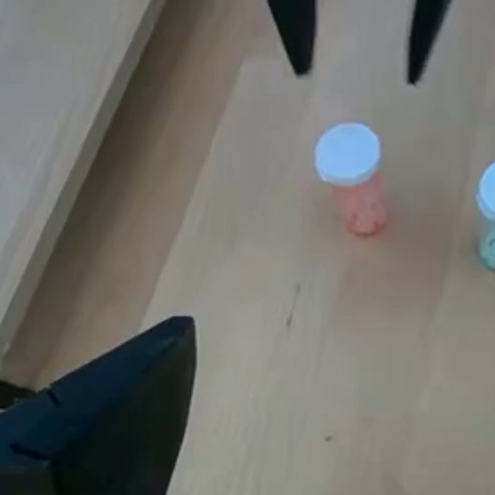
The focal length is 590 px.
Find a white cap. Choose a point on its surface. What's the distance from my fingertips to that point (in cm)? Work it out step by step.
Where the fingertips would meet: pixel (357, 354), depth ≈ 11.0 cm
White cap: pixel (347, 152), depth ≈ 23.7 cm
Forward = object depth - fingertip depth = 23.7 - 11.0 = 12.7 cm
Right of the fingertips ≈ 0.8 cm
Down from the fingertips ≈ -5.9 cm
Total distance = √(forward² + right² + down²) = √(12.7² + 0.8² + (-5.9)²) = 14.0 cm
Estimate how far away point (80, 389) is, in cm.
7.6
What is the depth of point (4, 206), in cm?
28.8
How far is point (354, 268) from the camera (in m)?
0.28
